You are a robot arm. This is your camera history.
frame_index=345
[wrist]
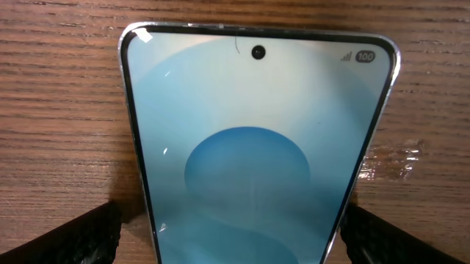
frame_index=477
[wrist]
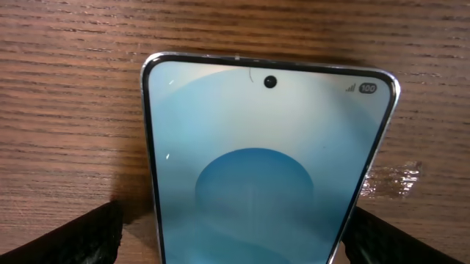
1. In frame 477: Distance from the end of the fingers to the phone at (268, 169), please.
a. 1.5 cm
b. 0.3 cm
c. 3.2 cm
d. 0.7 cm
c
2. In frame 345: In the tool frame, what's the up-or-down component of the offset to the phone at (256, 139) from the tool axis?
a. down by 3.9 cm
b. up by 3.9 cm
b
